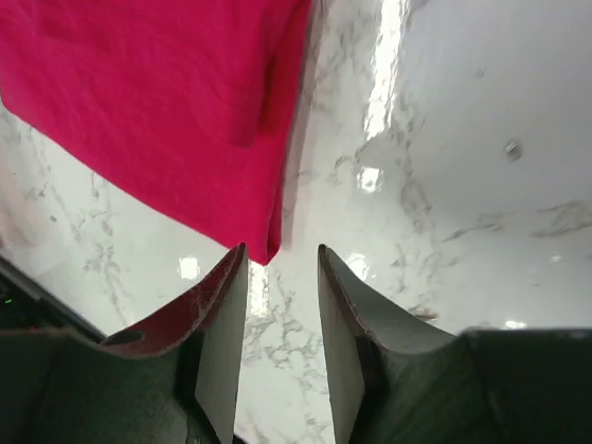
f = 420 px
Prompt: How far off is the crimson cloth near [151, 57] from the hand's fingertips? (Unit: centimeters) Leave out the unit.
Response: 10.6

